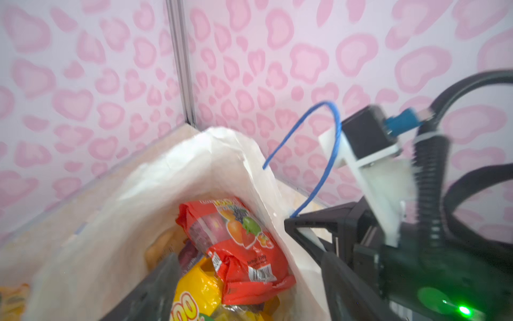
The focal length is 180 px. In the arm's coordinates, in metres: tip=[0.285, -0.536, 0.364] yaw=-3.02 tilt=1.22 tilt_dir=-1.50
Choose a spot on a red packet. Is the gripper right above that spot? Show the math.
Red packet: at (238, 244)
Spot straight below the gripper: (229, 307)
Error right in the image ≈ 0.008 m
Error up in the image ≈ 0.065 m
Image right, in the arm's axes = (cos(yaw), sin(yaw)) = (cos(-3.02), sin(-3.02)) = (-0.993, -0.121)
Image up, in the arm's axes = (-sin(yaw), cos(yaw)) = (0.121, -0.993)
Move = error right × image right + error up × image up = 0.008 × (-0.993, -0.121) + 0.065 × (0.121, -0.993) = (0.000, -0.066) m
Goal = tip + move = (0.285, -0.536) + (0.000, -0.066) = (0.285, -0.602) m
Length of the move = √(0.000² + (-0.066)²) = 0.066 m
Lined up (within 0.02 m)? 0.066 ≥ 0.02, so no
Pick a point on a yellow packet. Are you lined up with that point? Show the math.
Yellow packet: at (194, 294)
Spot straight below the gripper: (229, 307)
Error right in the image ≈ -0.043 m
Error up in the image ≈ 0.011 m
Image right, in the arm's axes = (cos(yaw), sin(yaw)) = (cos(-3.02), sin(-3.02)) = (-0.993, -0.121)
Image up, in the arm's axes = (-sin(yaw), cos(yaw)) = (0.121, -0.993)
Move = error right × image right + error up × image up = -0.043 × (-0.993, -0.121) + 0.011 × (0.121, -0.993) = (0.044, -0.006) m
Goal = tip + move = (0.285, -0.536) + (0.044, -0.006) = (0.329, -0.542) m
Length of the move = √(0.044² + (-0.006)²) = 0.044 m
Lined up (within 0.02 m)? 0.044 ≥ 0.02, so no
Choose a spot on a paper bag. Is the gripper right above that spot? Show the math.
Paper bag: at (166, 178)
Spot straight below the gripper: (229, 307)
Error right in the image ≈ -0.100 m
Error up in the image ≈ 0.128 m
Image right, in the arm's axes = (cos(yaw), sin(yaw)) = (cos(-3.02), sin(-3.02)) = (-0.993, -0.121)
Image up, in the arm's axes = (-sin(yaw), cos(yaw)) = (0.121, -0.993)
Move = error right × image right + error up × image up = -0.100 × (-0.993, -0.121) + 0.128 × (0.121, -0.993) = (0.115, -0.115) m
Goal = tip + move = (0.285, -0.536) + (0.115, -0.115) = (0.400, -0.651) m
Length of the move = √(0.115² + (-0.115)²) = 0.163 m
Lined up (within 0.02 m)? 0.163 ≥ 0.02, so no
